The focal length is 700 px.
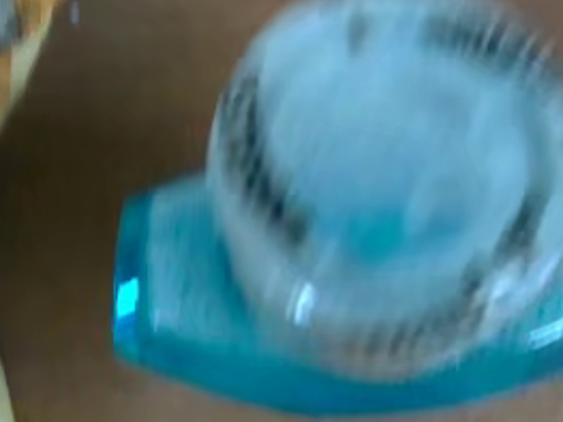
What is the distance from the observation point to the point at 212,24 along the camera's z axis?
25.6 centimetres

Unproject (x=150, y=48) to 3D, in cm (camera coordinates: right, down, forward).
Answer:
(-4.7, -5.8, 25.5)

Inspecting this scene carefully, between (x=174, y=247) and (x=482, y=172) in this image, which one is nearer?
(x=482, y=172)

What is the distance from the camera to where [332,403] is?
0.099 m

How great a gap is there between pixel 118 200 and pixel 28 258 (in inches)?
1.38

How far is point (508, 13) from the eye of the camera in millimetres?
253

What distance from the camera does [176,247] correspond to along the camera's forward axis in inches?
3.75

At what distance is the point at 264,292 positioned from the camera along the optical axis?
0.183 feet

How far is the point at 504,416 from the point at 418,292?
0.183 metres

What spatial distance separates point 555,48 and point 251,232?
0.228 m

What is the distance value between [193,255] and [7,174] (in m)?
0.171

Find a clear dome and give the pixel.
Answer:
[362, 204]

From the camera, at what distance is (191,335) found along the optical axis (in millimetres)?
93

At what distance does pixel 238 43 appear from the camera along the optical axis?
0.833 ft

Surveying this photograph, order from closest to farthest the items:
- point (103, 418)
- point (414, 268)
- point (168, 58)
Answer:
point (414, 268)
point (103, 418)
point (168, 58)

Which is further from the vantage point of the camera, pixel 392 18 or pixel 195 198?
pixel 195 198

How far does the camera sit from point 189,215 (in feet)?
0.316

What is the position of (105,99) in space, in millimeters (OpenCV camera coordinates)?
(-62, -39, 250)
